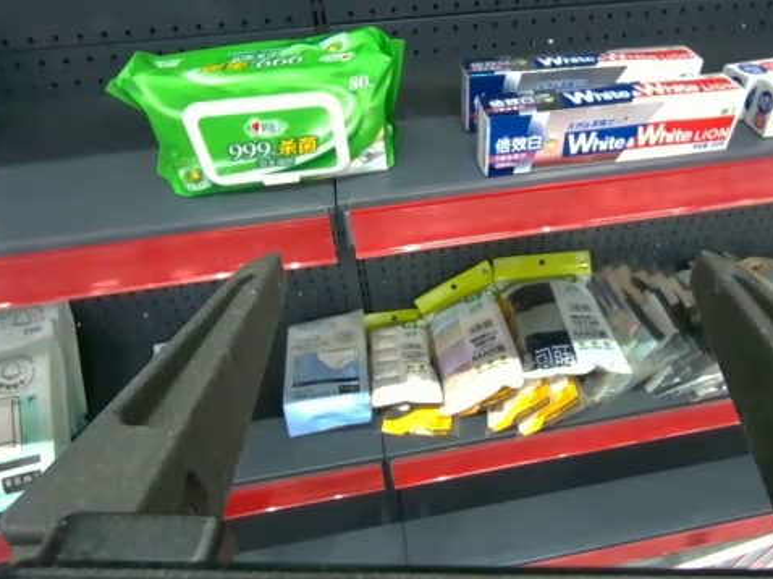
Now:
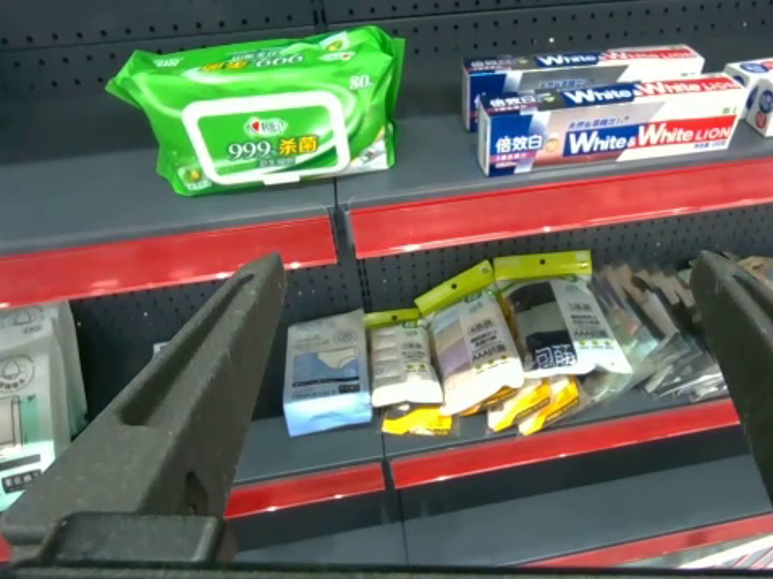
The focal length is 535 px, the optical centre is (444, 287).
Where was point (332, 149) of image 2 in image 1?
[332, 150]
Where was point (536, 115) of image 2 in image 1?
[535, 116]
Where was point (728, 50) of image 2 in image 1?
[727, 51]
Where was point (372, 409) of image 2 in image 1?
[372, 410]
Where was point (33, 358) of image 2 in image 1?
[33, 358]
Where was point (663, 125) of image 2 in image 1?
[662, 125]
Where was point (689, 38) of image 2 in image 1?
[688, 39]
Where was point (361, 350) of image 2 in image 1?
[361, 350]
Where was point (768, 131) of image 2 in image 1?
[767, 132]
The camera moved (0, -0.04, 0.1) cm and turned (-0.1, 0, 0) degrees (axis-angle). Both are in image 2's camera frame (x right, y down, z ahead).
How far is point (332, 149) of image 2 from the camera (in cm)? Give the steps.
Match in image 1: (332, 150)
Lens distortion: small
With the camera's turn undone = (332, 150) rotated by (0.1, 0, 0) degrees = (332, 149)
Parallax in x = 332 - 332 = 0 px, too small to triangulate
Estimated depth ≈ 41.6 cm
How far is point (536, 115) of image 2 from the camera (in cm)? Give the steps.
Match in image 1: (535, 116)
Lens distortion: small
With the camera's turn undone = (535, 116) rotated by (0.1, 0, 0) degrees = (535, 115)
Parallax in x = 535 - 536 = -1 px, too small to triangulate
Estimated depth ≈ 40.7 cm
